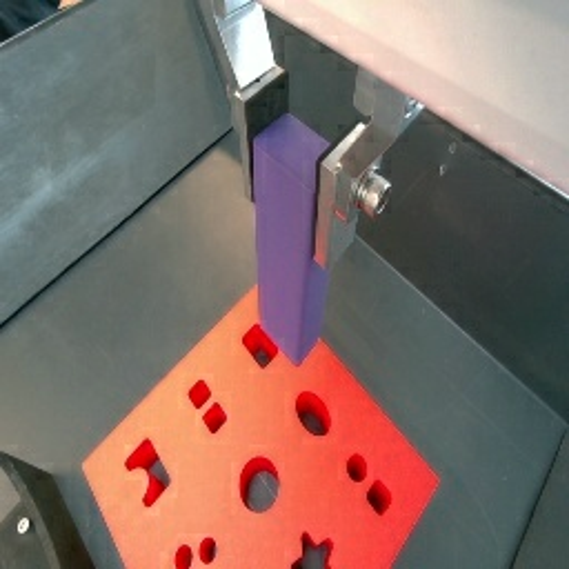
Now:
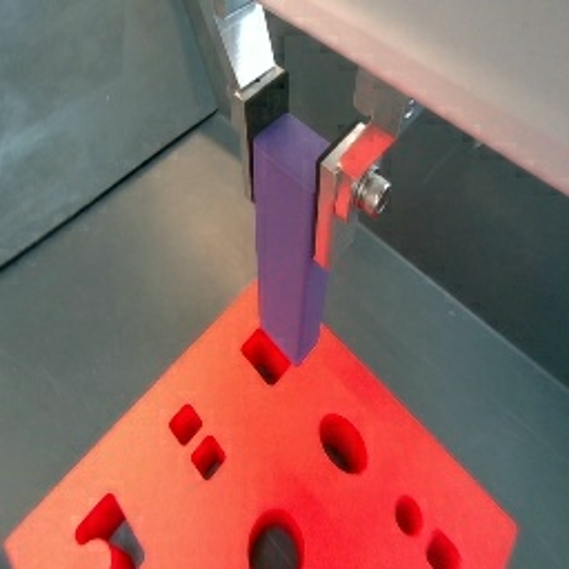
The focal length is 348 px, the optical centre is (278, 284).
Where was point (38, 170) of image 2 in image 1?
[91, 190]
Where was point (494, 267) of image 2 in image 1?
[456, 276]
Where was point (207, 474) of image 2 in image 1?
[214, 429]
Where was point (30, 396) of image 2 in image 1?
[91, 368]
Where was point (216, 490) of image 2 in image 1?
[219, 441]
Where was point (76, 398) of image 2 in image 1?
[123, 371]
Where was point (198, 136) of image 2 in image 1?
[218, 152]
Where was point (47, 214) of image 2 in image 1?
[99, 225]
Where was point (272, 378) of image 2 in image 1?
[269, 361]
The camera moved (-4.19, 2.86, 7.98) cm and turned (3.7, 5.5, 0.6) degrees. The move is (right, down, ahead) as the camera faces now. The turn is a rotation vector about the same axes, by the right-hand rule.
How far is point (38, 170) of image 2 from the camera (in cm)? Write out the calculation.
Same point in image 1: (91, 190)
Lens distortion: small, but non-square pixels can throw off triangulation
Depth ≈ 36.9 cm
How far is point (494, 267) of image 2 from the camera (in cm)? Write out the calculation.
Same point in image 1: (456, 276)
Lens distortion: small
With the camera's turn undone = (456, 276) rotated by (-3.7, -5.5, -0.6) degrees = (416, 297)
Disparity in x = 416 - 494 = -78 px
Pixels from centre = 416 - 278 = 138 px
Depth = (focal length * move right - pixels from centre * move ahead) / disparity = (348 * (-4.19) - 138 * 7.98) / (-78) = (-1458.12 - 1101.24) / (-78) = -2559.36 / (-78) = 32.8 cm
